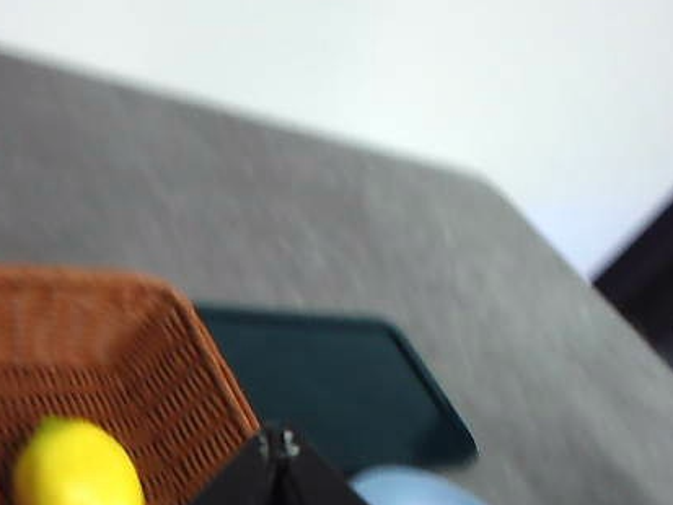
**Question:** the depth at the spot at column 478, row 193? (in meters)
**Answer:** 1.182

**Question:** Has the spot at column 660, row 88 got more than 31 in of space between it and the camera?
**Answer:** Yes.

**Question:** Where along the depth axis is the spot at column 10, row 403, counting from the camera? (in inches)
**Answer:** 15.4

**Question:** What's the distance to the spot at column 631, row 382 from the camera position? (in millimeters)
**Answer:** 940

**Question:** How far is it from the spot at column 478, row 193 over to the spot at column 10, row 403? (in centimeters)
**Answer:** 90.3

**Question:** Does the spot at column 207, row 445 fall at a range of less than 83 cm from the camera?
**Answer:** Yes.

